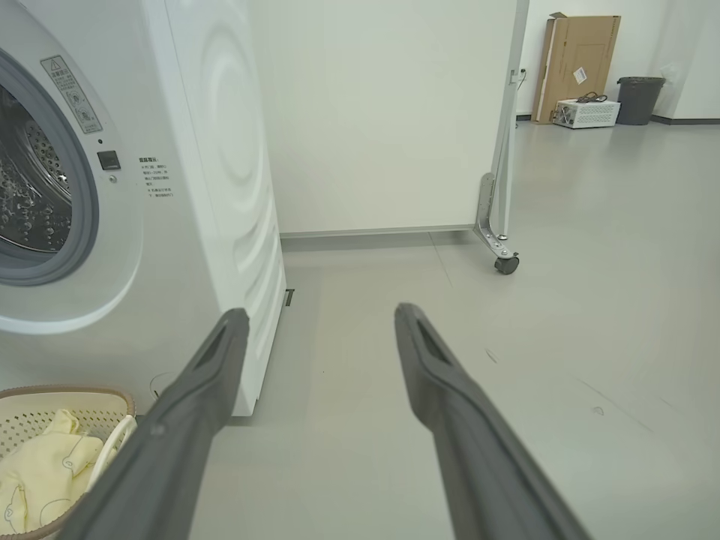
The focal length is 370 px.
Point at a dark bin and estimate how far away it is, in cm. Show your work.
Location: (638, 97)
Endpoints: (617, 100), (655, 101)
Size in the image = √((655 - 617)² + (101 - 100)²) = 38 px
Actual size ≈ 25.6 cm
Distance = focal length × actual size / size in the image = 370 × 25.6 / 38 = 249.3 cm
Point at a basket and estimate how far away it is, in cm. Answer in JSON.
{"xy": [31, 397], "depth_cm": 57.5}
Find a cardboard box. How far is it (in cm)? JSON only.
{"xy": [574, 68], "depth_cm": 253.9}
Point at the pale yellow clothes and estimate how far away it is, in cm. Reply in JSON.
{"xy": [40, 473], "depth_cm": 48.7}
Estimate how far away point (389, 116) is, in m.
0.985
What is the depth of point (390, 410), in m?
0.659
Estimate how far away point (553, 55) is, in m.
2.495
